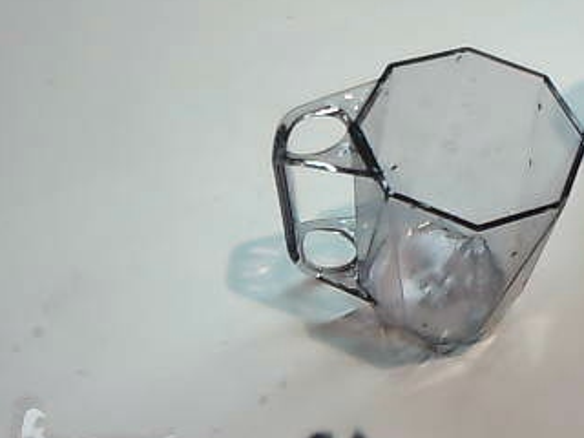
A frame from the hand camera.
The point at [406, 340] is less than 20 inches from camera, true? Yes
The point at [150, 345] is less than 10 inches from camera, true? No
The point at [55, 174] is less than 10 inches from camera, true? No
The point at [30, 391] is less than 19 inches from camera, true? Yes
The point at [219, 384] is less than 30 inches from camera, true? Yes
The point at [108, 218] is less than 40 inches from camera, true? Yes
